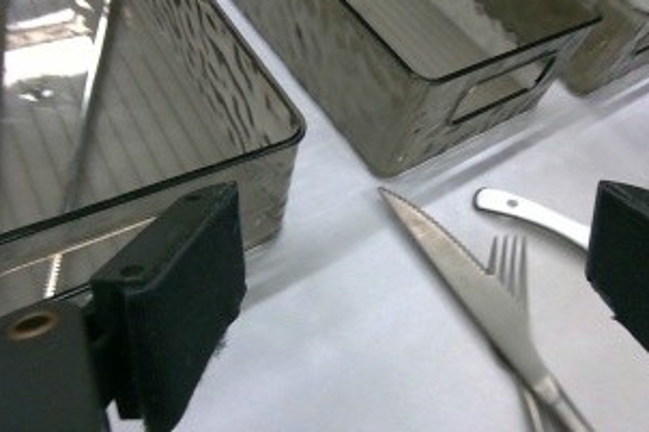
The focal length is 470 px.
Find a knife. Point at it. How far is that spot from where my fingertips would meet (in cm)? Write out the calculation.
Where the fingertips would meet: at (420, 205), depth ≈ 11.4 cm
Knife: at (499, 317), depth ≈ 22.2 cm
Ahead = object depth − fingertip depth = 22.2 − 11.4 = 10.8 cm
Right of the fingertips ≈ 4.7 cm
Down from the fingertips ≈ 6.0 cm
Total distance = √(ahead² + right² + down²) = √(10.8² + 4.7² + 6.0²) = 13.2 cm
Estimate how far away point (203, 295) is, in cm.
7.9
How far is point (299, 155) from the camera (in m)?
0.259
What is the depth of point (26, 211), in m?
0.203
